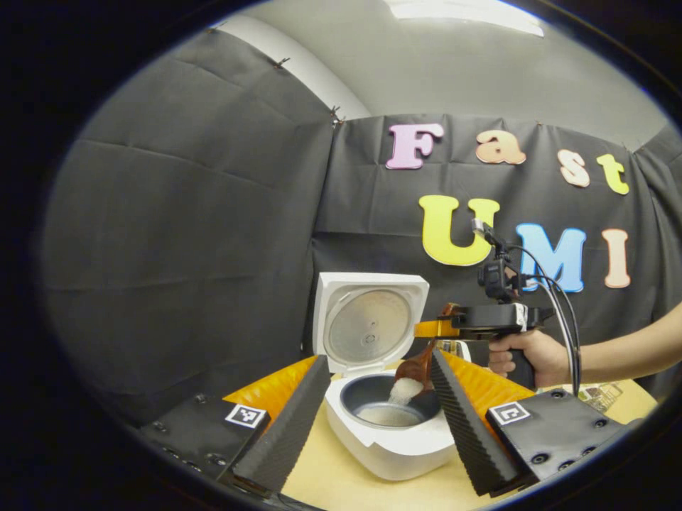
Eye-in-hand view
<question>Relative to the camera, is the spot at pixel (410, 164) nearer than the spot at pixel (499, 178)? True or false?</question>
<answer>false</answer>
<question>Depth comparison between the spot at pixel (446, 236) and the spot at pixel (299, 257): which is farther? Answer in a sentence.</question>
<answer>Depth comparison of the spot at pixel (446, 236) and the spot at pixel (299, 257): the farther is the spot at pixel (299, 257).</answer>
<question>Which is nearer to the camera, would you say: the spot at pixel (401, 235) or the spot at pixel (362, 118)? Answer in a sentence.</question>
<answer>Of the spot at pixel (401, 235) and the spot at pixel (362, 118), the shallower in depth is the spot at pixel (401, 235).</answer>
